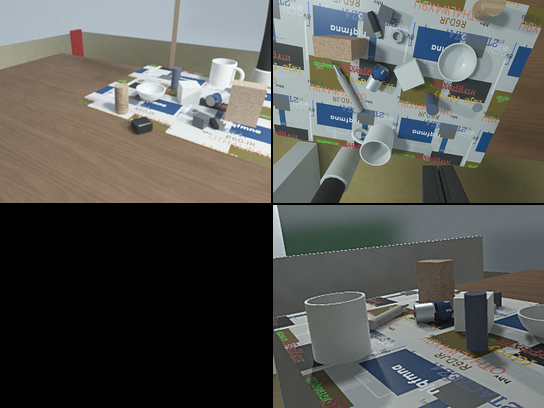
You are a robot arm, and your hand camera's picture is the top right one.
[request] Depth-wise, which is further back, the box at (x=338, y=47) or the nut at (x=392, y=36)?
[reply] the nut
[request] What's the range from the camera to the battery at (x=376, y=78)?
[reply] about 38.1 cm
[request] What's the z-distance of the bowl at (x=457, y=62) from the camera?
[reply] about 39.0 cm
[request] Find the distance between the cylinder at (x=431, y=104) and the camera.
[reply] about 36.0 cm
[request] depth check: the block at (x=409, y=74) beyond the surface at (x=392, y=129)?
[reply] no
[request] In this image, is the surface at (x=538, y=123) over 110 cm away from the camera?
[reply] no
